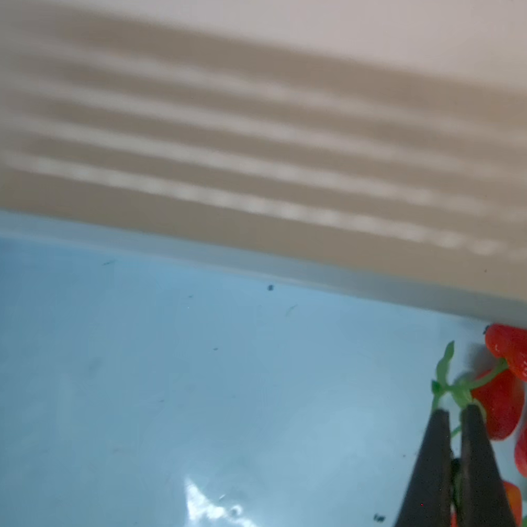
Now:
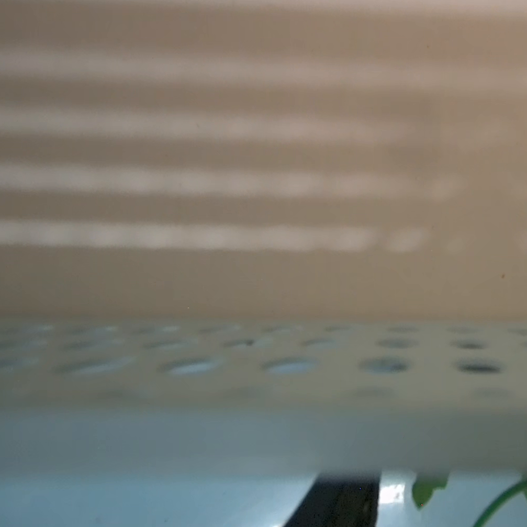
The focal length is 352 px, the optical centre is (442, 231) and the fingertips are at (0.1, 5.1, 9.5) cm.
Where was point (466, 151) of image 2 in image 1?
[465, 178]
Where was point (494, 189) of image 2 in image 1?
[483, 208]
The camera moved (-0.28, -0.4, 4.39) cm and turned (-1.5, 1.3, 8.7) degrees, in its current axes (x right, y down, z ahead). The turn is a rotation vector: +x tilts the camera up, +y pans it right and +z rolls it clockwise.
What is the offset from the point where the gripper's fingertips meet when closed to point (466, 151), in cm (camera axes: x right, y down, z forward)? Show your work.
Match in image 1: (465, 178)
Lens distortion: small, but non-square pixels can throw off triangulation
Estimated depth ~ 11.8 cm
Right of the camera ~ 0.8 cm
Down from the camera ~ -2.5 cm
From the fingertips = (right, down, depth) - fingertips = (0.8, -2.5, 11.8) - (0.1, 5.1, 9.5) = (0.7, -7.6, 2.3) cm
Between the fingers? no
